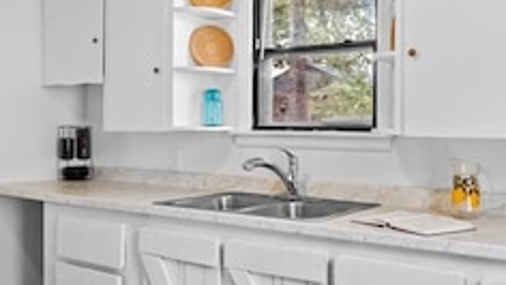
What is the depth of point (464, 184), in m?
2.516
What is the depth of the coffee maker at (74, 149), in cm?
401.6
